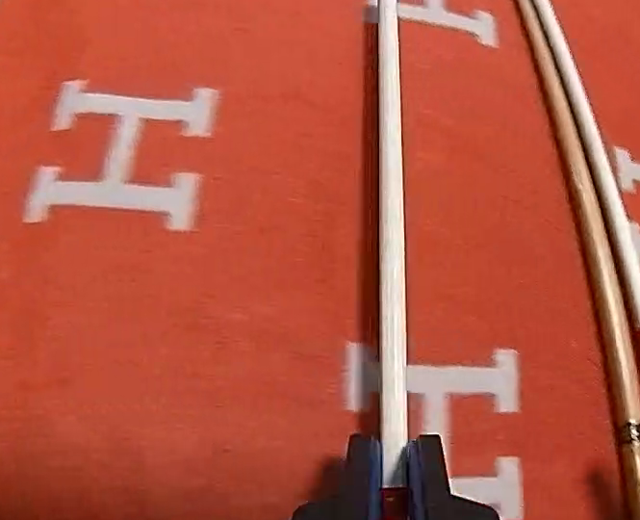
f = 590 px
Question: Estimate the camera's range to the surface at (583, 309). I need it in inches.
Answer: ~6.1 inches

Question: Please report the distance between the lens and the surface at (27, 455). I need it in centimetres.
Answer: ~12.3 centimetres

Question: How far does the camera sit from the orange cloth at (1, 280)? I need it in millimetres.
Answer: ~137 millimetres

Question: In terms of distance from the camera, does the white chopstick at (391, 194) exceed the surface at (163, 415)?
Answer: Yes

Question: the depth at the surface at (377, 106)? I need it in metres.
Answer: ~0.169 metres

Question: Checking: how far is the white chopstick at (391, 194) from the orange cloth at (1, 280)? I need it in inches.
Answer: ~4.1 inches

